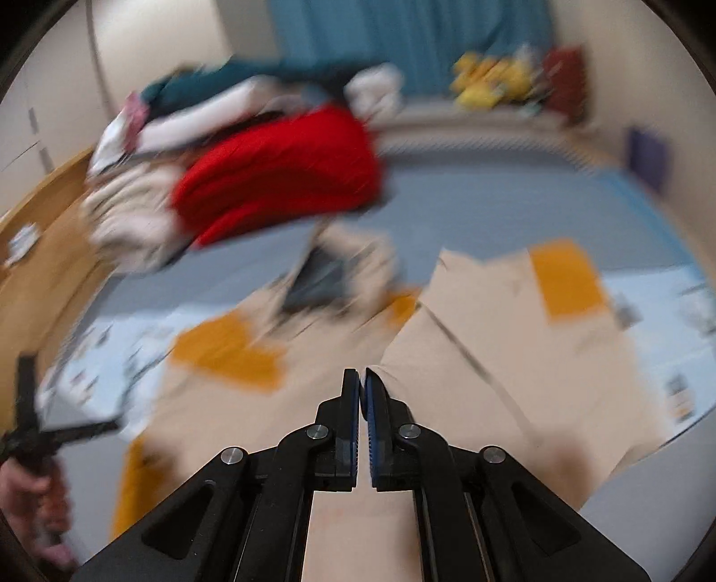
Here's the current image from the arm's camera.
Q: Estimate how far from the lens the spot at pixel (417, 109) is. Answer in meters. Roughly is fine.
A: around 0.95 m
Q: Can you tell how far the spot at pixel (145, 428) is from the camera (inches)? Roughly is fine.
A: around 12 in
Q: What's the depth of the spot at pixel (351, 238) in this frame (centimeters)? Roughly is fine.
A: around 51 cm
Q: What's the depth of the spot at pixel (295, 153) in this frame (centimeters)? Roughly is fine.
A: around 51 cm
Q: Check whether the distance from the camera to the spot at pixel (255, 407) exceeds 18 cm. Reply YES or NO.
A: YES
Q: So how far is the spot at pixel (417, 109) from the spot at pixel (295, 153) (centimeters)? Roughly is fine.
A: around 78 cm
